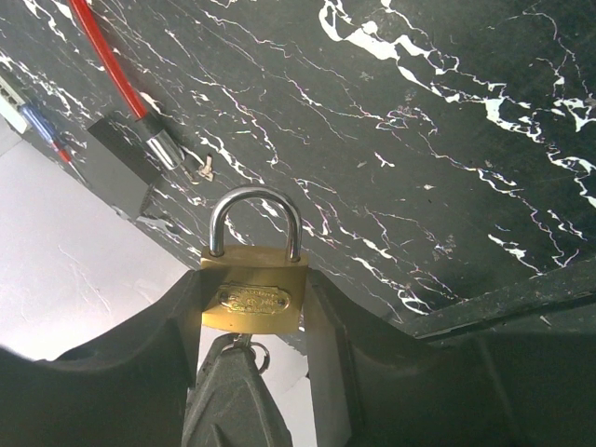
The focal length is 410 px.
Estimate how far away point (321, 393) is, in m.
0.100
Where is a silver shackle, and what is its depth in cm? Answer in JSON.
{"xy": [242, 193], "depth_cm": 12.7}
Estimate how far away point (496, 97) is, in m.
0.205
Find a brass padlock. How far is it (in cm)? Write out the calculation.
Location: (253, 277)
Endpoints: (201, 259), (306, 259)
Apparent size = 306 - 201 = 105 px
Real size ~ 3.6 cm
Depth = focal length * real size / apparent size = 410 * 3.6 / 105 = 14.1 cm
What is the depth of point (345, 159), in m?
0.303
